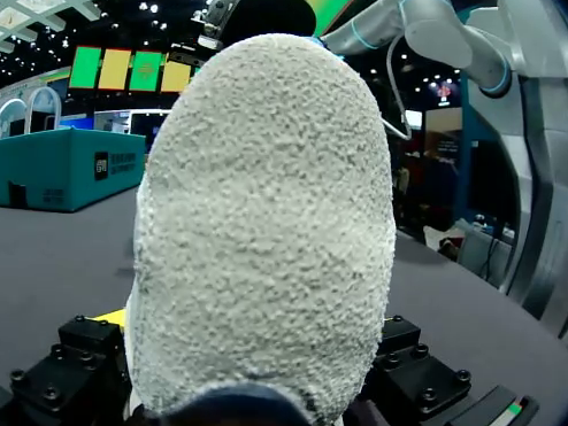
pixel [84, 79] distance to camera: 137.4 in
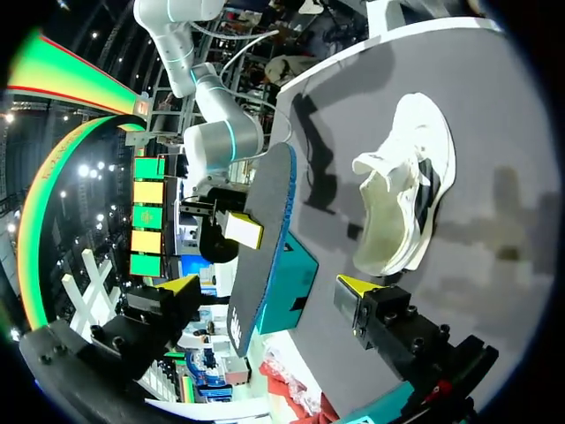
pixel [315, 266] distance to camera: 19.9 in
